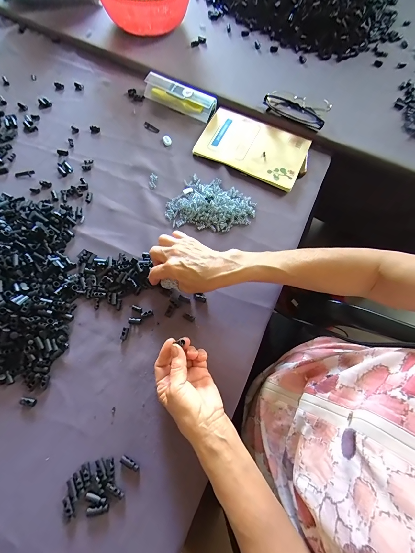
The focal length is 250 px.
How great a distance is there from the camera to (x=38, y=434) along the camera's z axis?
327 millimetres

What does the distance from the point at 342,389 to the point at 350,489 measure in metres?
0.097

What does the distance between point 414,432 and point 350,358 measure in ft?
0.434

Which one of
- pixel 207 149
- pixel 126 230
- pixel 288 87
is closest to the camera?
pixel 126 230

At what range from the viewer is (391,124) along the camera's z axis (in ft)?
1.808

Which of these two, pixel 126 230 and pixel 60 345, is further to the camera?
pixel 126 230

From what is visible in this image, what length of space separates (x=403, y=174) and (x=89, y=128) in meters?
0.639

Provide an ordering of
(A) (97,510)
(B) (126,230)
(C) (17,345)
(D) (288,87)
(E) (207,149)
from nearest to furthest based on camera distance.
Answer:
(A) (97,510) < (C) (17,345) < (B) (126,230) < (E) (207,149) < (D) (288,87)

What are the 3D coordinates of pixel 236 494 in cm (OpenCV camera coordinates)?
(3.0, 23.1, 26.2)

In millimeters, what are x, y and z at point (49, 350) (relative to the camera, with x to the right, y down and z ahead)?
(-224, 105, 351)

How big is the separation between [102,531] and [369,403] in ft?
1.103

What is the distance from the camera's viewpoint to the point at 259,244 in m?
0.440

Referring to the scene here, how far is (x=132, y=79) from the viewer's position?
0.554 m

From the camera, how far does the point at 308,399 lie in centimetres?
30.8

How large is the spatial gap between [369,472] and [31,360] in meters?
0.409

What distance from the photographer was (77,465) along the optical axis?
31.3 cm

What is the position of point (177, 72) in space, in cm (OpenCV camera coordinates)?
(-7.0, -48.2, 58.6)

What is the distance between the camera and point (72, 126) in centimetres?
51.0

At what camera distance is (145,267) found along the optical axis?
1.294ft

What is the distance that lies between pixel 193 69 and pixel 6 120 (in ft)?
1.388

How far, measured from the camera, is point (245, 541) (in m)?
0.249

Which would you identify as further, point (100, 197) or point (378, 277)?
point (100, 197)

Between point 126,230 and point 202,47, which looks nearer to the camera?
point 126,230
